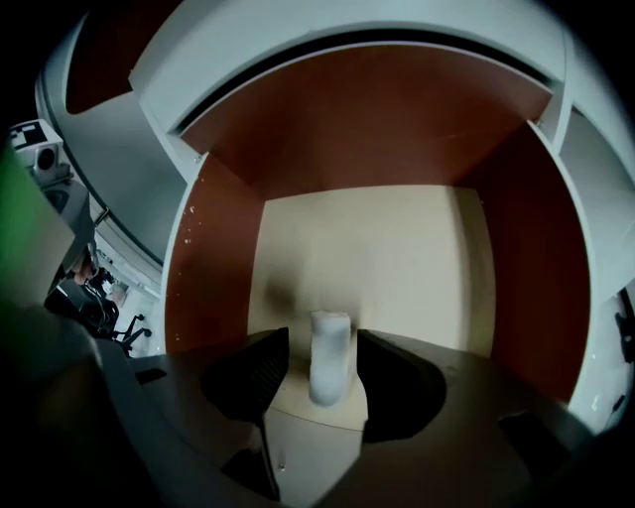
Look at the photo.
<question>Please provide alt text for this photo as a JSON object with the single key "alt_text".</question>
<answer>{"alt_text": "Wide-angle view from a gripper with two black fingers around a small white object, facing a compartment with reddish-brown walls and a cream-coloured surface."}</answer>
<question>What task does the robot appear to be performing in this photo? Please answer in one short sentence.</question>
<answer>The gripper appears to be picking up or placing a small white object in a compartment.</answer>
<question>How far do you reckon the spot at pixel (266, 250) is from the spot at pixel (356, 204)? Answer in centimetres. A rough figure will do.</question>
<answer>13 cm</answer>
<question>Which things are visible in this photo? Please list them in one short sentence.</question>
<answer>Visible are two black gripper fingers, a small white object, a reddish-brown and cream compartment with white edges, and some blurry equipment in the background.</answer>
